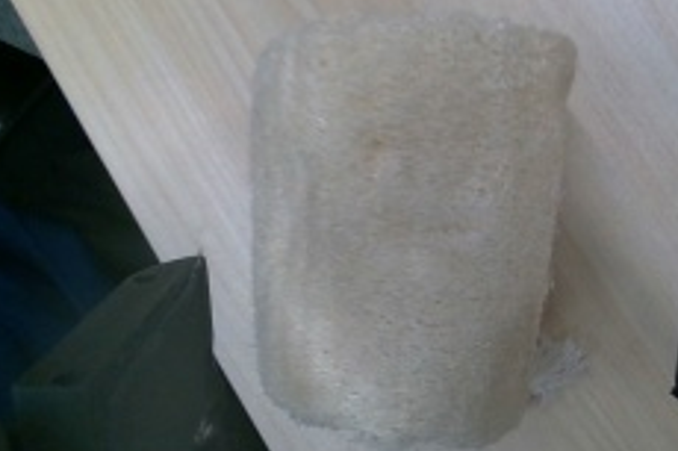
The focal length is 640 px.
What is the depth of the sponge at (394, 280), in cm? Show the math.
Real span: about 7.6 cm
Endpoints: (379, 442), (421, 17)
Apparent span = sqrt((421 - 379)^2 + (442 - 17)^2) = 427 px
Distance = focal length * real span / apparent span = 640 * 7.6 / 427 = 11.4 cm
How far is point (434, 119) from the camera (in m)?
0.108
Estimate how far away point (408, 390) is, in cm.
11.6
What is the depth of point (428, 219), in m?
0.112
